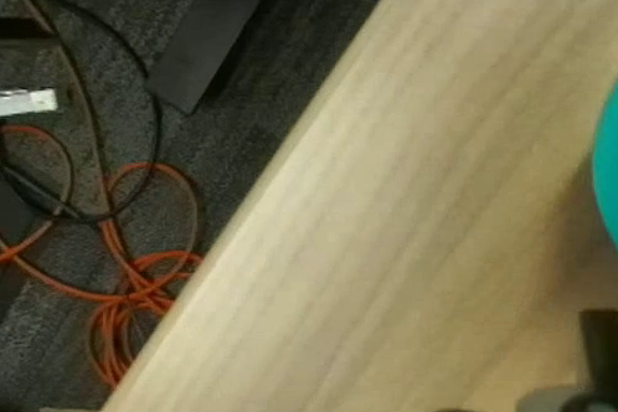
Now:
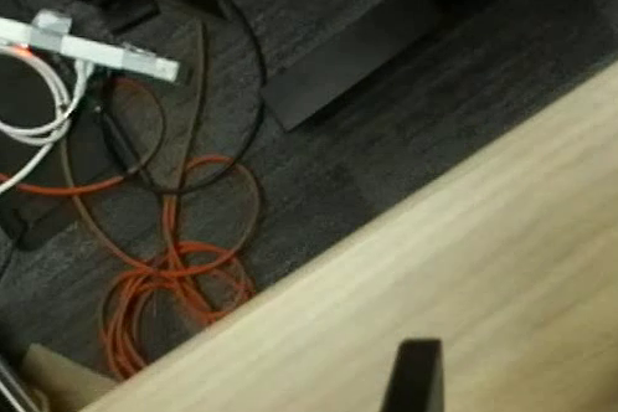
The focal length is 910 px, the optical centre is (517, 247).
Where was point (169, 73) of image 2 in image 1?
[48, 103]
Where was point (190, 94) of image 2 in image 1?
[79, 116]
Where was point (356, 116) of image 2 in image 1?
[251, 72]
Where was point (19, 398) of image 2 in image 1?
out of view
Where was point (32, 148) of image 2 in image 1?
out of view
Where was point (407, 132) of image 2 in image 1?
[307, 68]
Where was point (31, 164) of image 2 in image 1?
out of view
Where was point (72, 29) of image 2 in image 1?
out of view
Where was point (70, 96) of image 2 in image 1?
out of view
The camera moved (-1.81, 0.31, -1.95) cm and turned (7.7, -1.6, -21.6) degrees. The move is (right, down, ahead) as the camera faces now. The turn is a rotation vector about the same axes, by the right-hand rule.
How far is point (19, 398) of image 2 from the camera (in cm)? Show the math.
Match in image 1: out of view, so can't triangulate
Depth: about 130.5 cm
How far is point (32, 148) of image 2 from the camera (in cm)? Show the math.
Match in image 1: out of view, so can't triangulate
Depth: about 136.3 cm
